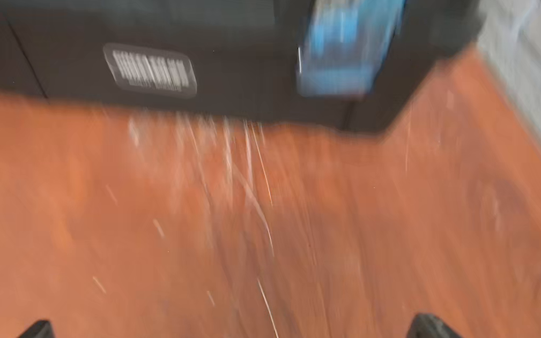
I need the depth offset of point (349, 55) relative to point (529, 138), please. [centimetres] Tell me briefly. About -12.2 cm.
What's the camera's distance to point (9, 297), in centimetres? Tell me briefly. The camera is 20.4 cm from point (9, 297).
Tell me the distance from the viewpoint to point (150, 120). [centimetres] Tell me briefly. It's about 28.0 cm away.
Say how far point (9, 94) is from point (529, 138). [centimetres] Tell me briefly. Somewhere around 45.5 cm.
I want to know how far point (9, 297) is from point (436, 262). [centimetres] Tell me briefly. I'd say 26.9 cm.
